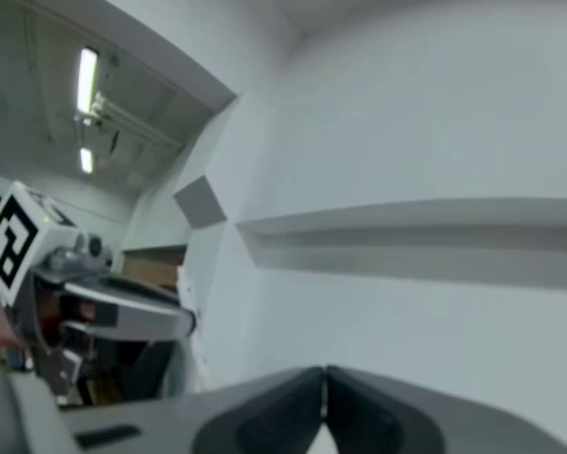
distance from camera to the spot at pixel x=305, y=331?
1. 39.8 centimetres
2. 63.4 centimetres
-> 2
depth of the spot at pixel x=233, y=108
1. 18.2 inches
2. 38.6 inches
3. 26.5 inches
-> 2
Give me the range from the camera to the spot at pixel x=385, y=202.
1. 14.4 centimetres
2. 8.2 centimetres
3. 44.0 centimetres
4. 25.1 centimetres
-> 3
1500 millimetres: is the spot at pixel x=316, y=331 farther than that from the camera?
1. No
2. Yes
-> 1
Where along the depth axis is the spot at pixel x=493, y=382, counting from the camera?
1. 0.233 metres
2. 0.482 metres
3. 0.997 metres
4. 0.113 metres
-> 1
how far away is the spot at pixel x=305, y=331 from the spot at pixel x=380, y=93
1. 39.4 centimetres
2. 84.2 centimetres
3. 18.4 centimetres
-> 2
